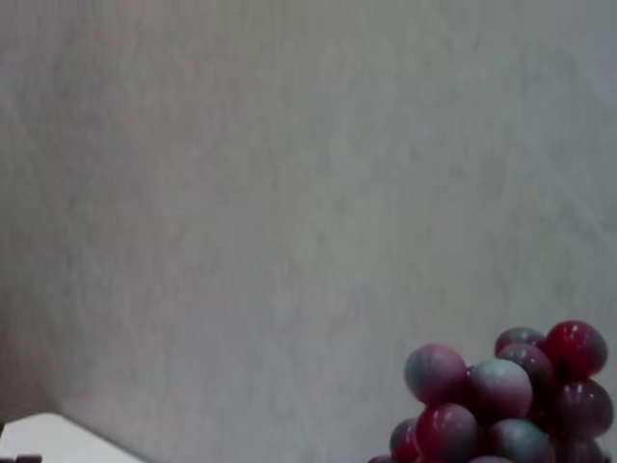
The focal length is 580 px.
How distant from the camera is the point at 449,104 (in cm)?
55.3

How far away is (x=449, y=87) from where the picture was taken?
1.813ft

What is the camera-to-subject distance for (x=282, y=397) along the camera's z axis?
673mm

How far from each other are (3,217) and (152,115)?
39.4 centimetres

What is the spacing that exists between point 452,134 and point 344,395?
296 millimetres

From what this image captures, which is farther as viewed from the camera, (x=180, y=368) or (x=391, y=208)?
(x=180, y=368)

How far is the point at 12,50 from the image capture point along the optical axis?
3.057ft

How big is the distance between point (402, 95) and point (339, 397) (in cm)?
32.4

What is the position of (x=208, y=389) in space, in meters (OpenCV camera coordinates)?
(-0.133, 0.196, 0.734)

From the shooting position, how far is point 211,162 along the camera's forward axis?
706mm

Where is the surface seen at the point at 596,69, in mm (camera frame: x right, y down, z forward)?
(233, -135, 488)

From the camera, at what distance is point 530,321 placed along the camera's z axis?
1.718 ft

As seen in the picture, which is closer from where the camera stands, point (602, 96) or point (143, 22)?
point (602, 96)

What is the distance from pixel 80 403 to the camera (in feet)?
2.882

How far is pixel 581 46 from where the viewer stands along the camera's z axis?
0.494m

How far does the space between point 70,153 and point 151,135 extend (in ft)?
0.572

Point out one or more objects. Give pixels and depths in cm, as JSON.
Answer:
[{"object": "grey wall", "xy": [242, 193], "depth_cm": 68.6}]

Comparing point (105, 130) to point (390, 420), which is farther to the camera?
point (105, 130)
